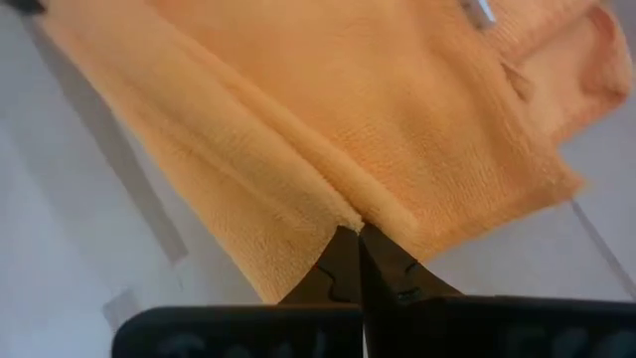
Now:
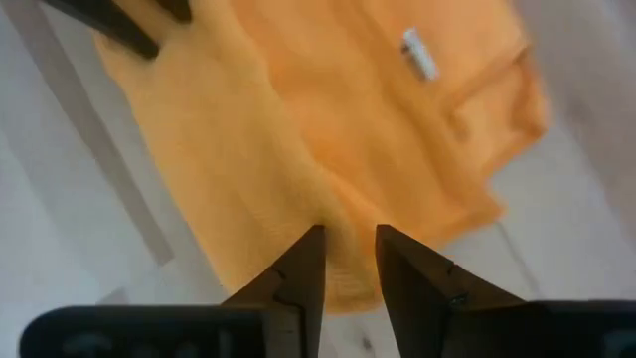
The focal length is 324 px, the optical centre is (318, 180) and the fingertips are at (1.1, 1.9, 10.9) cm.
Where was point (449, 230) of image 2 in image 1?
[511, 210]
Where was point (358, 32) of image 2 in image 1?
out of view
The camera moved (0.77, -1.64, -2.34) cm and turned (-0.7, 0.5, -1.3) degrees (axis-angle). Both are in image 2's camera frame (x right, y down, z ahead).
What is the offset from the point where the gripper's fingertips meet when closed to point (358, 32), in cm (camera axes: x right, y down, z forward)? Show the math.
In image 1: out of view, so can't triangulate
Depth ~ 13.7 cm
Right of the camera = (x - centre x) * depth / focal length = (358 - 318) * 13.7 / 324 = 1.7 cm
Down from the camera = (y - centre y) * depth / focal length = (32 - 180) * 13.7 / 324 = -6.3 cm
From the fingertips = (right, down, depth) - fingertips = (1.7, -6.3, 13.7) - (1.1, 1.9, 10.9) = (0.6, -8.2, 2.8) cm
Is that point where the fingertips would close? no
